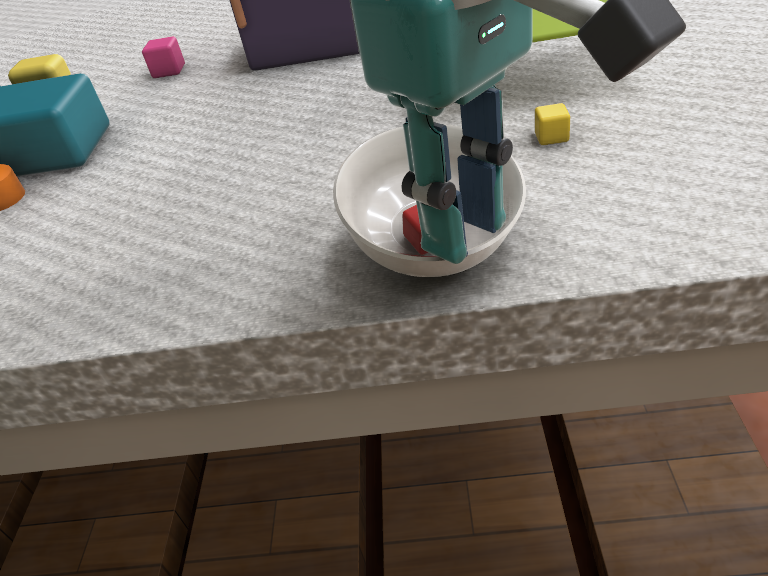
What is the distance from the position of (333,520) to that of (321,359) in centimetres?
77.3

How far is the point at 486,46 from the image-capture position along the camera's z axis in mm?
278

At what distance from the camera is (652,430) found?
1.13m

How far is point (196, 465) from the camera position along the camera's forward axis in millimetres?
1279

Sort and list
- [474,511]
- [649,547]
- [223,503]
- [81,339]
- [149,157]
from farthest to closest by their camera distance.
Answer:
[223,503] > [474,511] > [649,547] > [149,157] > [81,339]

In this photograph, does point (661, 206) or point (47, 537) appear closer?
point (661, 206)

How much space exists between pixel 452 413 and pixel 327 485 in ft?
2.40

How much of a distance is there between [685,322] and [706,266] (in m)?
0.04

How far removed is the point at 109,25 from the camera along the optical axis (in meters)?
0.94

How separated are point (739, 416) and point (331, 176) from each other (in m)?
0.95

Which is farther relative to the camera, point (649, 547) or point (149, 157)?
point (649, 547)

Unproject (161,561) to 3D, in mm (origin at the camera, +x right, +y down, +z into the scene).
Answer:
(-379, 465, 1088)

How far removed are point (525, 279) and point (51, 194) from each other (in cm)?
43.4

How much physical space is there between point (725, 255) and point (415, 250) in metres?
0.19

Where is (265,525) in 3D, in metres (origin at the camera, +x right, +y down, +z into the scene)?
(-0.205, 0.412, 1.108)

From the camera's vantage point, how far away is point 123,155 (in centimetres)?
61.3

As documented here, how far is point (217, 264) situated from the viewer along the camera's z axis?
0.46 metres

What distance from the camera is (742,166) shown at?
1.474 ft

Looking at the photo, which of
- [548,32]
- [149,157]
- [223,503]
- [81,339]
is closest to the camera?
[81,339]

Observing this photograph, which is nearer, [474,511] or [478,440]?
[474,511]

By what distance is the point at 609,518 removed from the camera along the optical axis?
1.02 metres

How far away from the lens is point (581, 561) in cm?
107.0

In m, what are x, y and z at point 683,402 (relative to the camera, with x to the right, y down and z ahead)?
(0.545, 0.208, 1.164)
